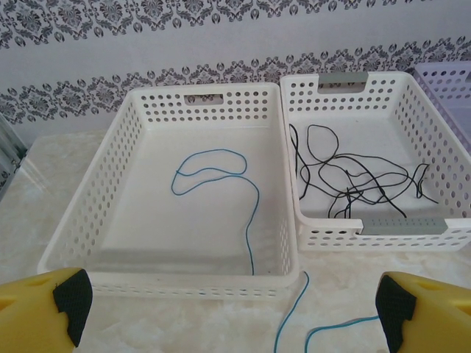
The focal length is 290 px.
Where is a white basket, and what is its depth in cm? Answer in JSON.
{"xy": [144, 240], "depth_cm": 38.5}
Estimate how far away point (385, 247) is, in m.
0.34
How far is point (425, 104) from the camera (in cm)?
41.4
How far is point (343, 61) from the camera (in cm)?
50.5
